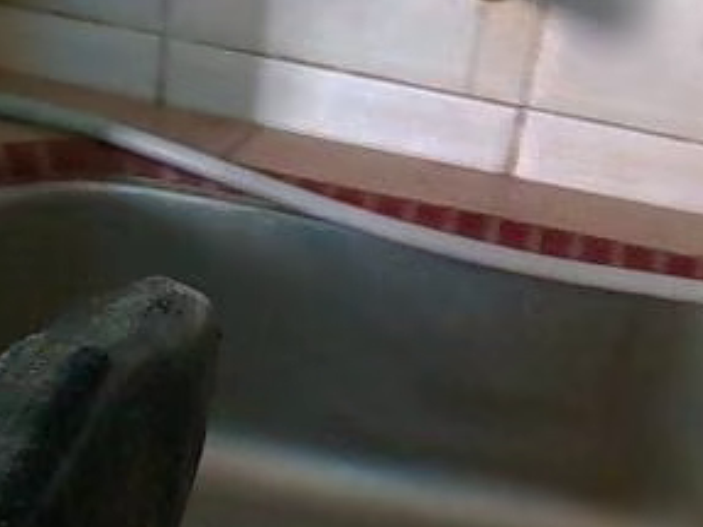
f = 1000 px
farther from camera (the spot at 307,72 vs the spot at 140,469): the spot at 307,72
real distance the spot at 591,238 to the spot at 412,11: 15 centimeters
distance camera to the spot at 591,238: 45 centimeters
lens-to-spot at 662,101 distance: 49 centimeters
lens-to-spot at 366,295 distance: 45 centimeters
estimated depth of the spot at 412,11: 49 centimeters
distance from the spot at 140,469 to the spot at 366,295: 37 centimeters
